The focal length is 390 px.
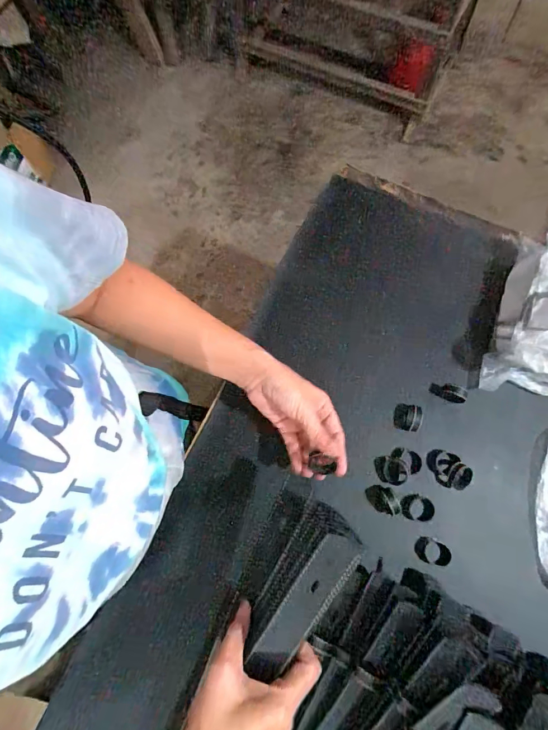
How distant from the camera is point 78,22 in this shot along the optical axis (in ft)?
1.03

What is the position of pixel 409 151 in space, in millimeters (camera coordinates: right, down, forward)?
(569, -901, 1627)

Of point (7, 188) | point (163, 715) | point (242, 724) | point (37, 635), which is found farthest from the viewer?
point (163, 715)

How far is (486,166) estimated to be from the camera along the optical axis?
178.5 cm

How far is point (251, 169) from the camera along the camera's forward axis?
21.57 inches

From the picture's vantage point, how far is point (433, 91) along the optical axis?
1504 mm

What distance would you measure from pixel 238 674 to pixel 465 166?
1986 millimetres

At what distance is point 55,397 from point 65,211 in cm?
12.6

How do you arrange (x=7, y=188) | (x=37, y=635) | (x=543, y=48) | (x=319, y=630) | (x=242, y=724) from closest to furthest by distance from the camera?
(x=7, y=188), (x=37, y=635), (x=242, y=724), (x=319, y=630), (x=543, y=48)

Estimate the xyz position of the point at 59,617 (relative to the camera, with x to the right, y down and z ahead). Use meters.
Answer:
(-0.152, 0.180, 0.275)

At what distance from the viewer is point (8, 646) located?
233 millimetres

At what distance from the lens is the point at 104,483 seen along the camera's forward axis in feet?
0.94

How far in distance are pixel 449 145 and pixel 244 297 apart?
1497 mm

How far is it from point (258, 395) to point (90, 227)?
0.760 ft

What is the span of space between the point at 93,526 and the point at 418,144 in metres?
1.80

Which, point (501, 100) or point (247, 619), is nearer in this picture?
point (247, 619)

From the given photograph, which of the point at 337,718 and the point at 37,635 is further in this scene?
the point at 337,718

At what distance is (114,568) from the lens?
1.059 ft

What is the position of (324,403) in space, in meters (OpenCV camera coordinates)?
(0.058, 0.044, 0.441)

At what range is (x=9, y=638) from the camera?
0.767 feet

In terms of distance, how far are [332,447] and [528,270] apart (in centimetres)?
37.0

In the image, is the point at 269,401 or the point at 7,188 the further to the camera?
the point at 269,401

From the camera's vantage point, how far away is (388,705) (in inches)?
13.78
